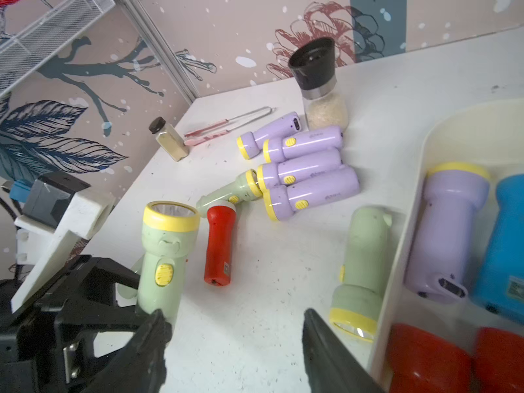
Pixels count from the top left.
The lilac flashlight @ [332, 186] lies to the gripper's right.
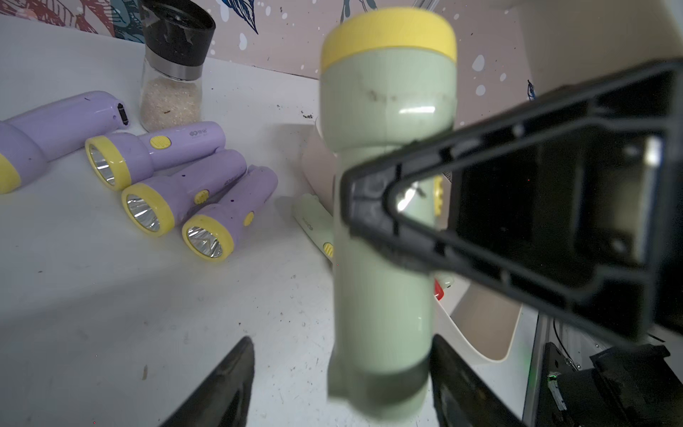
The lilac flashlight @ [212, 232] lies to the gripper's left.
